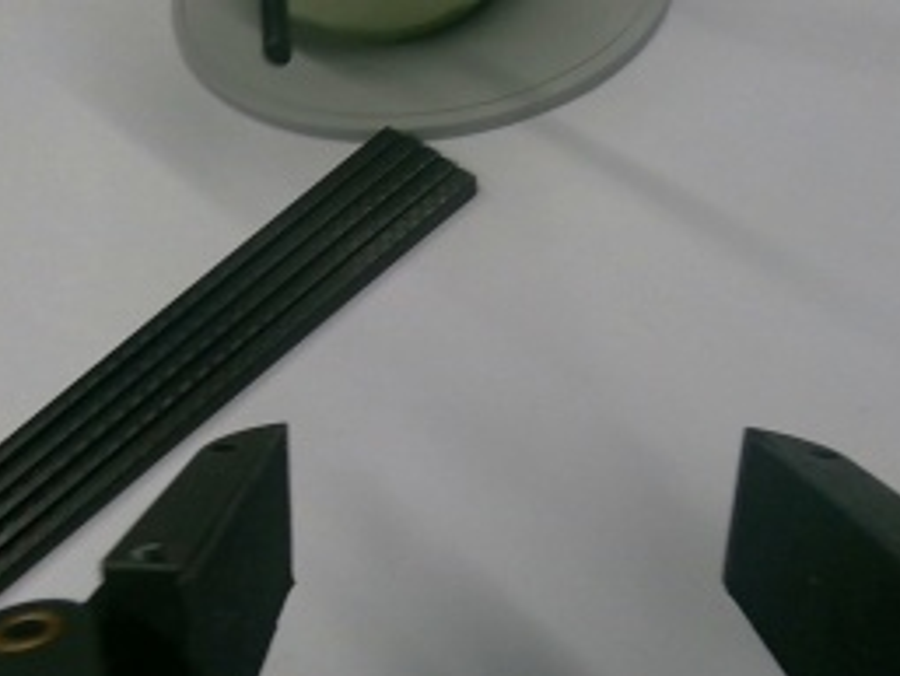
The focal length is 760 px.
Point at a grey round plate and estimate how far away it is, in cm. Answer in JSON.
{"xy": [527, 54], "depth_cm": 21.4}
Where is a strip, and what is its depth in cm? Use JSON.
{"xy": [8, 513], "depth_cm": 15.7}
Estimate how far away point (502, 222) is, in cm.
18.9
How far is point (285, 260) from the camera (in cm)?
18.3
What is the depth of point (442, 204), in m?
0.188
